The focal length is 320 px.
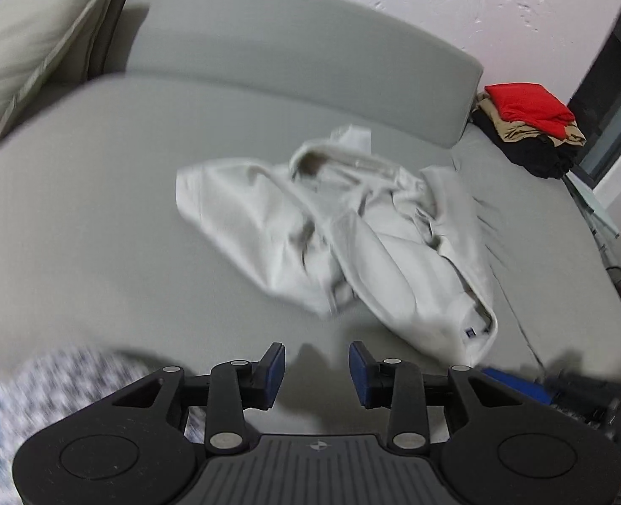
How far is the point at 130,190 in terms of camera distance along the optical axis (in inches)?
10.99

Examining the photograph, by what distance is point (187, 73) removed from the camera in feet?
1.780

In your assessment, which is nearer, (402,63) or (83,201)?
(83,201)

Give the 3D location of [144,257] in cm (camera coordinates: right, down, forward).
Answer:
(-13.5, 0.2, 23.1)

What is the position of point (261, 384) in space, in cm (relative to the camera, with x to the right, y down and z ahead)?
(-1.6, 4.2, 9.3)

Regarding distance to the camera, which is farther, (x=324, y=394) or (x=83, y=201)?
(x=83, y=201)

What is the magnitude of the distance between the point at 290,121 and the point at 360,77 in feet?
0.730

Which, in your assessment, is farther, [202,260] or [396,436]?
[202,260]

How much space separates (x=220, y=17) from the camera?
1.633 feet

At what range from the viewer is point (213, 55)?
53.2 centimetres

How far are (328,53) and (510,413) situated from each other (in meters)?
0.658

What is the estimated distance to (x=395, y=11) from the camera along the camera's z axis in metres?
0.560

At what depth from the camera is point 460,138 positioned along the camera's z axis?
61.9 cm

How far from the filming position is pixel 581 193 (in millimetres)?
666

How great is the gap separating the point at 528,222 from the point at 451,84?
355 millimetres

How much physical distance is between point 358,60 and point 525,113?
0.372m

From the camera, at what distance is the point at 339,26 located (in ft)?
1.703

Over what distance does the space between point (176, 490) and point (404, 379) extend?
2.75 inches

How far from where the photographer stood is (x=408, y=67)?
0.554 metres

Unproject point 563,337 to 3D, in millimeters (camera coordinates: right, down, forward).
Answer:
(314, 99, 285)

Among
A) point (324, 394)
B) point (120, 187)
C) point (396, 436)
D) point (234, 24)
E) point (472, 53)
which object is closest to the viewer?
point (396, 436)

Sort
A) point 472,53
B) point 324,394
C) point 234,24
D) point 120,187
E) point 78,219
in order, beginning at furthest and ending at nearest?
point 472,53
point 234,24
point 120,187
point 78,219
point 324,394

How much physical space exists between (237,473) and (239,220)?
19.7 centimetres
